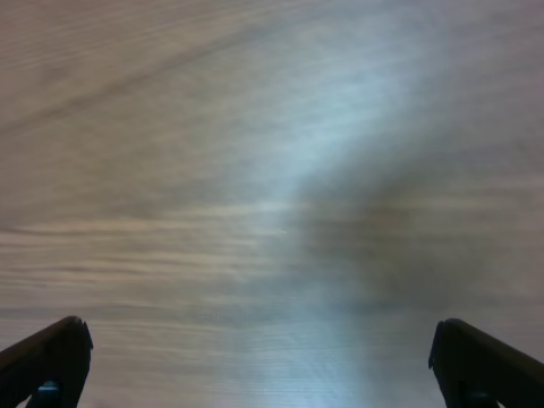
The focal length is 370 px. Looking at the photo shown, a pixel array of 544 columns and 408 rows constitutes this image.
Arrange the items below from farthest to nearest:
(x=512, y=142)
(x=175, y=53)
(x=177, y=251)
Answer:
1. (x=177, y=251)
2. (x=175, y=53)
3. (x=512, y=142)

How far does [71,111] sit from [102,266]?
12.5cm

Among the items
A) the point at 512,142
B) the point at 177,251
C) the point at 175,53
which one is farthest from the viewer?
the point at 177,251

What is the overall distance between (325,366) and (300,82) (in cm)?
19.9

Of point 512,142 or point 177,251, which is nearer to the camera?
point 512,142

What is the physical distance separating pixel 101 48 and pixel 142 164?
0.300ft

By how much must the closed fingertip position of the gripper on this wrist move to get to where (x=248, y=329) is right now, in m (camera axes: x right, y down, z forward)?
(-0.014, 0.059, 0.179)

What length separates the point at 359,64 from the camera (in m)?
0.231

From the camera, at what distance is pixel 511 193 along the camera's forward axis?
0.732 ft

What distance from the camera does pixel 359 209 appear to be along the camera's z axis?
0.244 m

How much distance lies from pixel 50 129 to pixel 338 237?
23.9 cm

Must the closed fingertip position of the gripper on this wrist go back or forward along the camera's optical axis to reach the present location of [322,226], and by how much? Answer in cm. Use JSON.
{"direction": "forward", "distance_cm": 15.6}

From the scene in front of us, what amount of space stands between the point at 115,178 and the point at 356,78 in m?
0.190

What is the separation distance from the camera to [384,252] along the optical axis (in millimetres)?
244

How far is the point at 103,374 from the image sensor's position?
310 mm

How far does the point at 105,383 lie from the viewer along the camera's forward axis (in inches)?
12.24

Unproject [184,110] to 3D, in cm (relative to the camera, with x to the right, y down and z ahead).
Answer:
(-6.3, -6.7, 26.1)

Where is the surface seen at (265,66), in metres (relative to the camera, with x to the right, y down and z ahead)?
(-0.004, -0.092, 0.244)

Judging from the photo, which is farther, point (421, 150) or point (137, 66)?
point (137, 66)

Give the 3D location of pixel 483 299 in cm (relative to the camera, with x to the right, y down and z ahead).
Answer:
(13.4, 6.1, 23.5)

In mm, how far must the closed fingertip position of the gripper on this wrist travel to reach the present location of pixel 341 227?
162

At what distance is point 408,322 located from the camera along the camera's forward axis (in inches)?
9.75

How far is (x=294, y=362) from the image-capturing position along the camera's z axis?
0.885ft

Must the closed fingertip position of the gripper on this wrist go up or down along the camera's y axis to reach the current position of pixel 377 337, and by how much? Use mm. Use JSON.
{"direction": "down", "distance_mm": 57}

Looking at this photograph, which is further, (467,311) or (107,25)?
(107,25)

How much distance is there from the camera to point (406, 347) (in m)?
0.250

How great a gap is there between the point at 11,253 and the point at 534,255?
1.302ft
